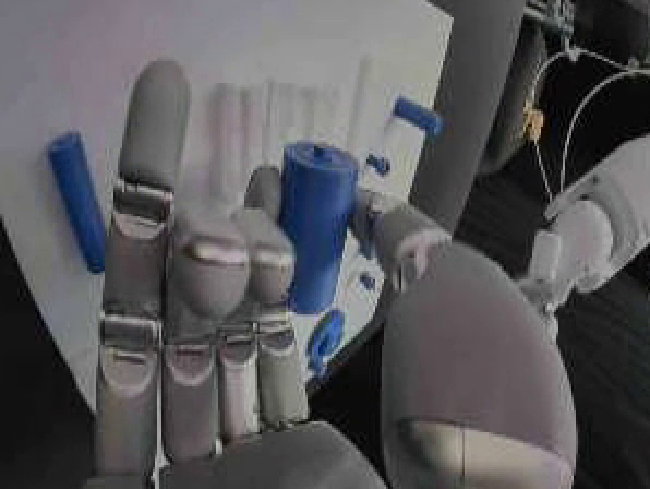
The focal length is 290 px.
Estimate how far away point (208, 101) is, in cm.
13.1
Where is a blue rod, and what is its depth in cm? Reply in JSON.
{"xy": [79, 199], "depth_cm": 9.4}
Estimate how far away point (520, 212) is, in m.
2.055
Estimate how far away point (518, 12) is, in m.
0.424
